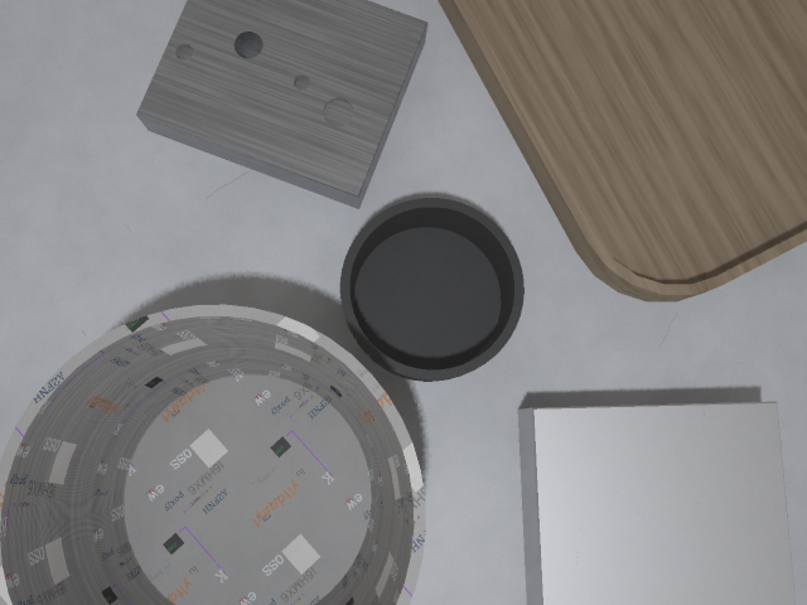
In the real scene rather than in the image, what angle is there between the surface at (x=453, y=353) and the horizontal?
~0 degrees
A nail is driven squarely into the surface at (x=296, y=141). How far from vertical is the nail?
~0 degrees
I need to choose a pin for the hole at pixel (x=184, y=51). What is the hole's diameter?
~1 centimeter
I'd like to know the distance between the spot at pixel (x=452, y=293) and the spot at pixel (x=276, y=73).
~14 centimeters
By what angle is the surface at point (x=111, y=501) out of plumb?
~11 degrees
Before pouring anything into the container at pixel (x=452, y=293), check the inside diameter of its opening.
~8 centimeters
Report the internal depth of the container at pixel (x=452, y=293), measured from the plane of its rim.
~4 centimeters
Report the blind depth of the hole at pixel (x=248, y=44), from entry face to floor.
~2 centimeters
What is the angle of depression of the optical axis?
~81 degrees
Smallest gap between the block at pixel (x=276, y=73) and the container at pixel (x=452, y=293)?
~2 centimeters
